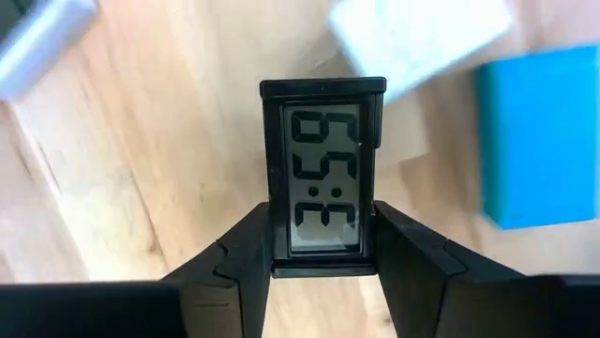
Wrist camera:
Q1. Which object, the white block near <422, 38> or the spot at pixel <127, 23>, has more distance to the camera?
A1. spot at pixel <127, 23>

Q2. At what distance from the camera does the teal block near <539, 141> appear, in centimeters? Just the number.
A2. 10.7

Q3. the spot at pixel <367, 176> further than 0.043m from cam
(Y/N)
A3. Y

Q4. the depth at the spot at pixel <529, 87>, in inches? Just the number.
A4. 4.1

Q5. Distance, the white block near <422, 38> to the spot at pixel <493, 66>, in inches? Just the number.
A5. 1.1

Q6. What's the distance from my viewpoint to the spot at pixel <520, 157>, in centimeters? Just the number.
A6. 10.9

